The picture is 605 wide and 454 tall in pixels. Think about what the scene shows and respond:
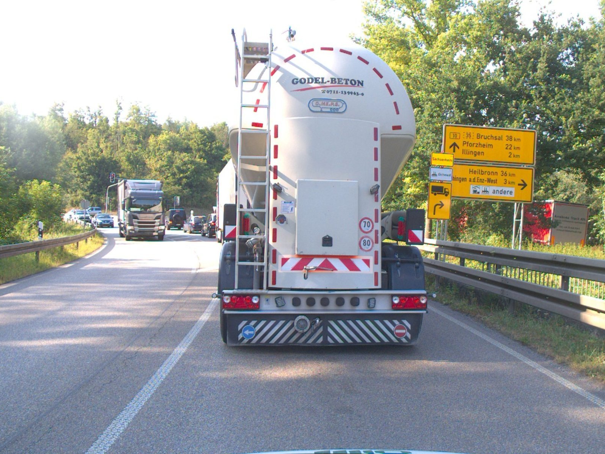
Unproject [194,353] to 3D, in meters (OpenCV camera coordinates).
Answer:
(-1.24, 1.39, 7.15)

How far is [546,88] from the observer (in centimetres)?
2420

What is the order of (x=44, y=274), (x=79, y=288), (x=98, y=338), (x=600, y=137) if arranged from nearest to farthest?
1. (x=98, y=338)
2. (x=79, y=288)
3. (x=44, y=274)
4. (x=600, y=137)

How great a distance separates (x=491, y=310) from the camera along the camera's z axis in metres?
10.2

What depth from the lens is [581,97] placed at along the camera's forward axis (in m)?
23.5

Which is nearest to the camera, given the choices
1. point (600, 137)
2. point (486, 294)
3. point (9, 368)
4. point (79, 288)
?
point (9, 368)

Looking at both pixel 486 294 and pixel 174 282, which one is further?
pixel 174 282

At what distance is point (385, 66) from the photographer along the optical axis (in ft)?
25.4

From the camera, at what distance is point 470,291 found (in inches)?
470

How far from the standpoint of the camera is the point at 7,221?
23.9 meters

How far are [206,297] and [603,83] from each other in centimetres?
1938

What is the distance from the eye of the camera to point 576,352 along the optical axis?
22.8 ft

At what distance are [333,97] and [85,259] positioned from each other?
18.6 m

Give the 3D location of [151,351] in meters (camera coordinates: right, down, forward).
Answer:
(-1.74, 1.36, 7.12)

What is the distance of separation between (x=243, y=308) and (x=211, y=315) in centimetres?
310

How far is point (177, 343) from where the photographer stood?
7.63 m

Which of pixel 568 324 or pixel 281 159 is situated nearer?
pixel 281 159

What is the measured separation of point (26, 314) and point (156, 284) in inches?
188

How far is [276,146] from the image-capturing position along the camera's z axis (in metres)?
7.41

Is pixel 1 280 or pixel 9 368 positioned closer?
pixel 9 368

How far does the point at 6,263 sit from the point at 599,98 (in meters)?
21.6

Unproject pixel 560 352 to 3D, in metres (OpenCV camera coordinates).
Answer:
(3.07, 1.42, 7.13)

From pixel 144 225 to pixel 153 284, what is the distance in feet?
86.1
